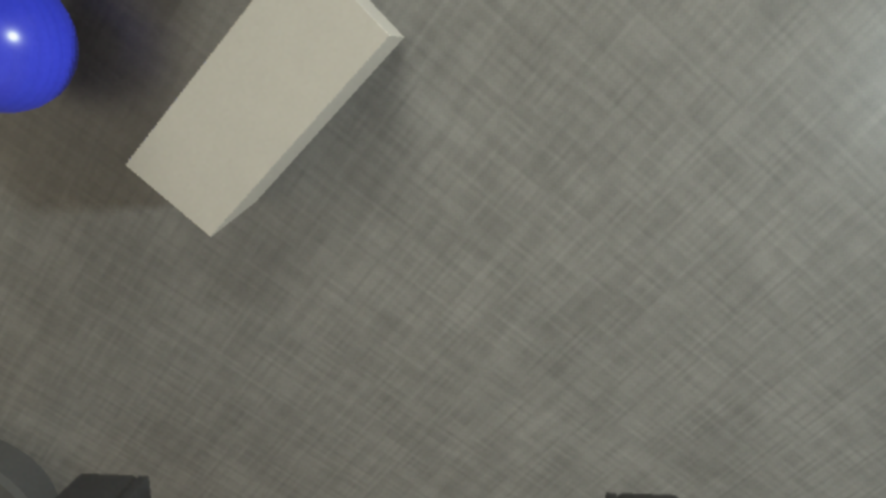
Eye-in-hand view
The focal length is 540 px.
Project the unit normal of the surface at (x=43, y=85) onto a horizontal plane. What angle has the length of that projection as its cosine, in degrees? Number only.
12
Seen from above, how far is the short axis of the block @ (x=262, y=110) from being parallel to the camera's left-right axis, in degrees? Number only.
42
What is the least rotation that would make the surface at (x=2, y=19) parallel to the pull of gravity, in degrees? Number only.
40
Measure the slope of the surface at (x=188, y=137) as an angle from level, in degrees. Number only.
0
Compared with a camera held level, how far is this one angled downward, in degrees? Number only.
69
